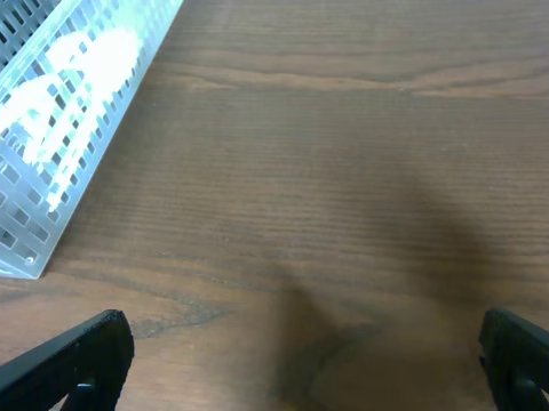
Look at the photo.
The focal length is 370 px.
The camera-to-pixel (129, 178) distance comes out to 26.1 centimeters.
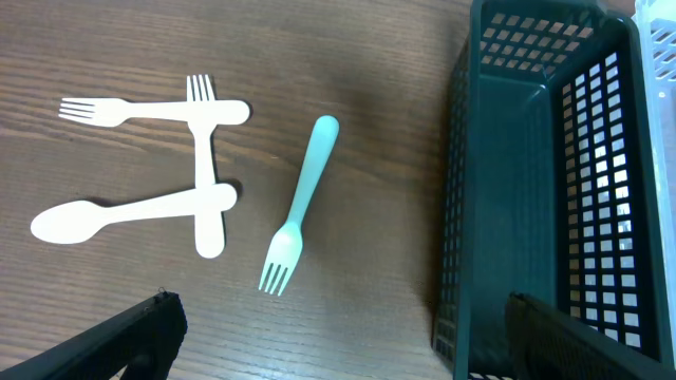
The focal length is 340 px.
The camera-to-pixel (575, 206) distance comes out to 28.1 centimeters.
